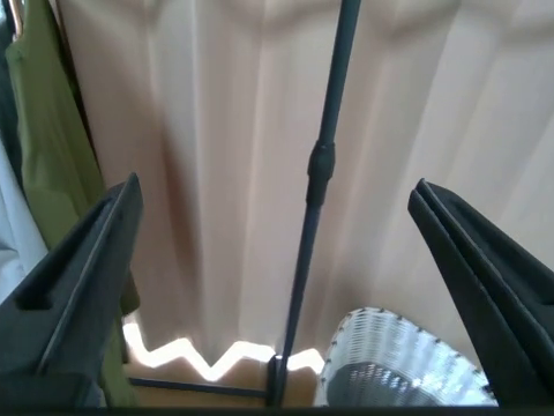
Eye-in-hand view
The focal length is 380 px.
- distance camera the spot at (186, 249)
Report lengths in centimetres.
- approximately 88.3 cm
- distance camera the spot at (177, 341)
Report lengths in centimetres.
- approximately 113.5 cm
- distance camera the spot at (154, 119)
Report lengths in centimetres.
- approximately 69.3 cm
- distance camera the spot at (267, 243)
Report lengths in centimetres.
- approximately 90.8 cm
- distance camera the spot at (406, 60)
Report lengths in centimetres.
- approximately 65.8 cm
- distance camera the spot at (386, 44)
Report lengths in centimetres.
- approximately 63.7 cm
